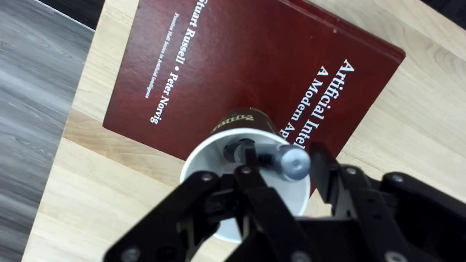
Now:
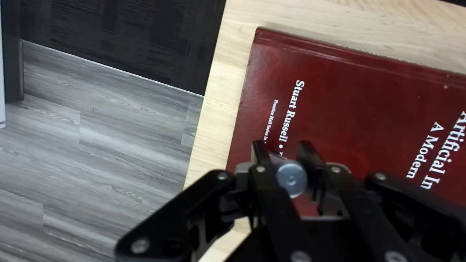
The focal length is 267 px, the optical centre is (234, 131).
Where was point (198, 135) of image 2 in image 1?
[93, 51]
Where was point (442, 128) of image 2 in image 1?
[327, 73]
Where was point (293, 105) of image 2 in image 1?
[194, 23]
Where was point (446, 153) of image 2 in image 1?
[327, 99]
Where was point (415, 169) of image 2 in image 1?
[299, 111]
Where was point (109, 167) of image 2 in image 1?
[15, 115]
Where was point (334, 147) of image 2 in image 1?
[230, 78]
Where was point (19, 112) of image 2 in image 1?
out of view
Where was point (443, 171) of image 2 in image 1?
[322, 117]
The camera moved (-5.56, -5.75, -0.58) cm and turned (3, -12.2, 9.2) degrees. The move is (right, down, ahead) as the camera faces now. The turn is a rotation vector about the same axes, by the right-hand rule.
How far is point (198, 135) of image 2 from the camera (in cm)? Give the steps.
In image 1: (93, 51)
Lens distortion: small
Without the rotation = (93, 51) rotated by (-3, 12.2, -9.2) degrees = (152, 89)
Shift in x = 152 - 198 = -46 px
Pixels from centre = 152 - 234 = -82 px
Depth = (focal length * move right - pixels from centre * move ahead) / shift = (267 * (-5.56) - (-82) * (-0.58)) / (-46) = (-1484.52 - 47.56) / (-46) = -1532.08 / (-46) = 33.3 cm
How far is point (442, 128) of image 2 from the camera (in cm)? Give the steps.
In image 1: (327, 73)
Lens distortion: small
Without the rotation = (327, 73) rotated by (-3, 12.2, -9.2) degrees = (384, 62)
Shift in y = 62 - 128 = -66 px
Pixels from centre = 62 - 131 = -69 px
Depth = (focal length * move down - pixels from centre * move ahead) / shift = (267 * (-5.75) - (-69) * (-0.58)) / (-66) = (-1535.25 - 40.02) / (-66) = -1575.27 / (-66) = 23.9 cm
